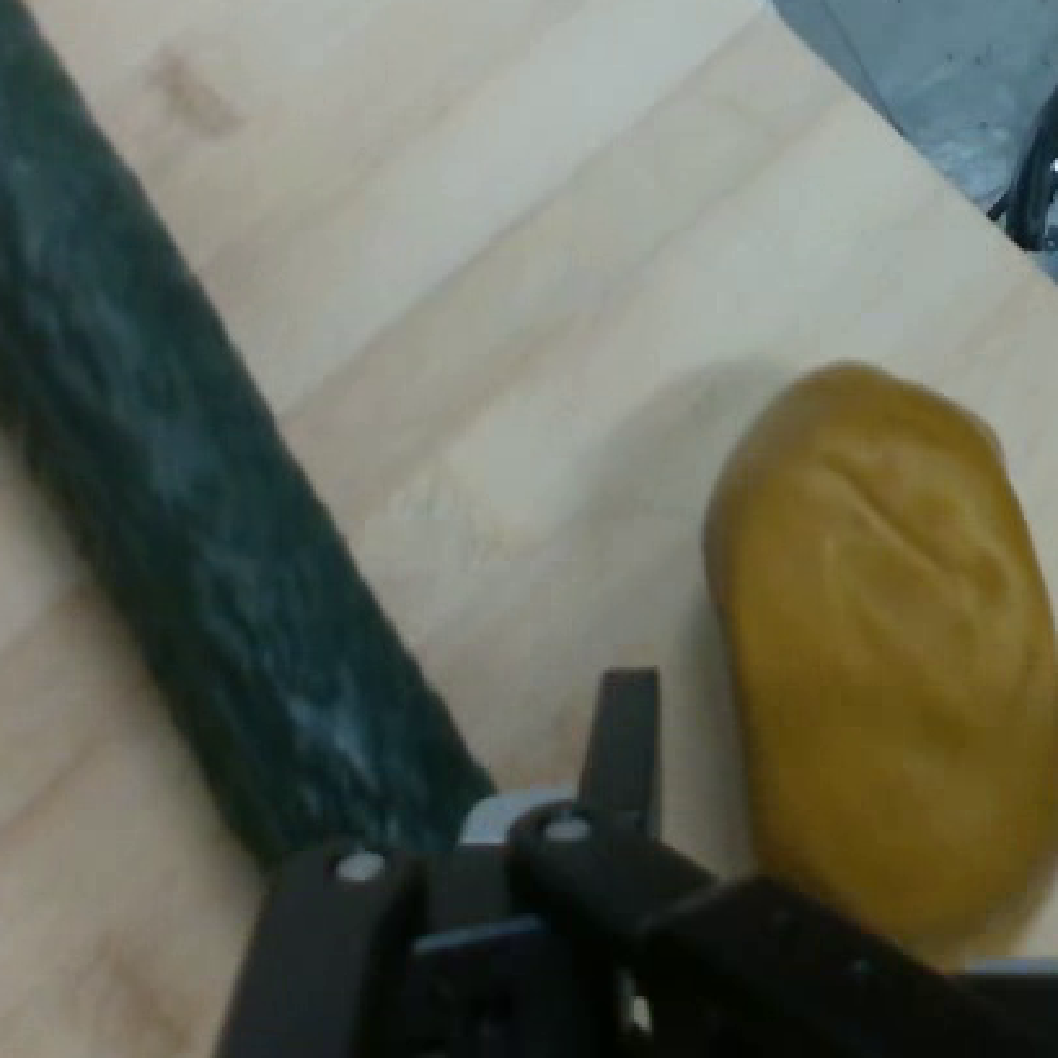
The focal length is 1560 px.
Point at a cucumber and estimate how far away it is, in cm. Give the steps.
Pixel: (143, 490)
Endpoints: (19, 449), (224, 328)
Size in pixels = sqrt((224 - 19)^2 + (449 - 328)^2) = 238 px
Real size: about 3.7 cm
Distance = focal length * real size / size in pixels = 1560 * 3.7 / 238 = 24.3 cm
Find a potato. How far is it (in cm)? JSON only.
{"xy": [891, 619], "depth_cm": 21.9}
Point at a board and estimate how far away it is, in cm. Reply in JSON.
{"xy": [477, 153], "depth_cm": 29.4}
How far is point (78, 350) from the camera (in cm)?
24.5
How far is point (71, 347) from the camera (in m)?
0.245
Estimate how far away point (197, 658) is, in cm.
23.3
